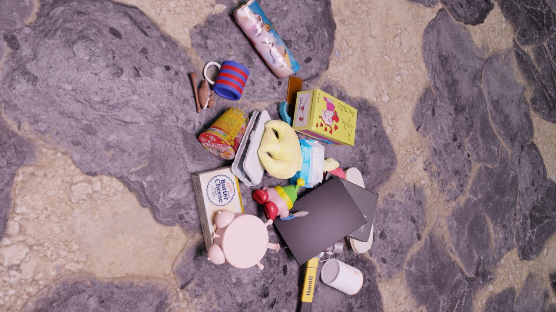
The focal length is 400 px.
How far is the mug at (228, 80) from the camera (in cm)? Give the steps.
Edge pixels: (203, 73), (249, 73)
Physical size parallel to the image plane ~ 11.9 cm
Size in the image = 249 - 203 = 46 px
Depth = focal length * physical size / size in the image = 400 * 11.9 / 46 = 103.5 cm
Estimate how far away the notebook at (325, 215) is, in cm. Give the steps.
Edge pixels: (289, 249), (378, 194)
Physical size parallel to the image plane ~ 29.8 cm
Size in the image = sqrt((378 - 289)**2 + (249 - 194)**2) = 105 px
Depth = focal length * physical size / size in the image = 400 * 29.8 / 105 = 113.5 cm
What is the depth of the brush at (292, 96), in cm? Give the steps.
Edge pixels: (296, 76), (289, 116)
Physical size parallel to the image plane ~ 12.0 cm
Size in the image = sqrt((296 - 289)**2 + (116 - 76)**2) = 41 px
Depth = focal length * physical size / size in the image = 400 * 12.0 / 41 = 117.1 cm
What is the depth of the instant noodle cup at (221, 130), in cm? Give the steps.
Edge pixels: (209, 152), (247, 115)
Physical size parallel to the image plane ~ 13.5 cm
Size in the image = sqrt((247 - 209)**2 + (152 - 115)**2) = 53 px
Depth = focal length * physical size / size in the image = 400 * 13.5 / 53 = 101.9 cm
